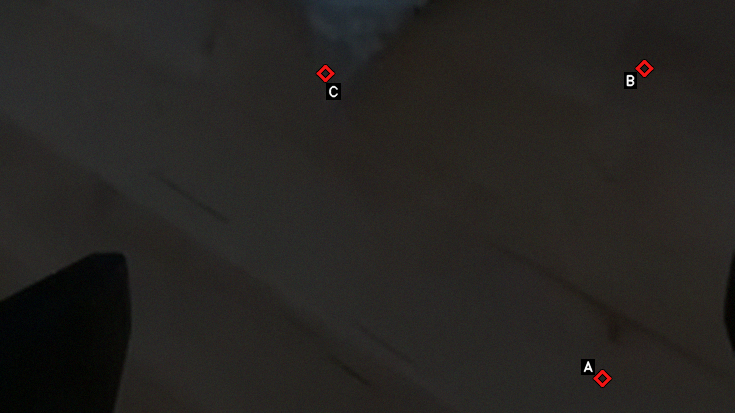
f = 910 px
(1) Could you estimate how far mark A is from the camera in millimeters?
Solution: 236
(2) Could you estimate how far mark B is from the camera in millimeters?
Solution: 234
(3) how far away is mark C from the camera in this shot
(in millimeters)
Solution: 276
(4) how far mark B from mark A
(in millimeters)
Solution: 81
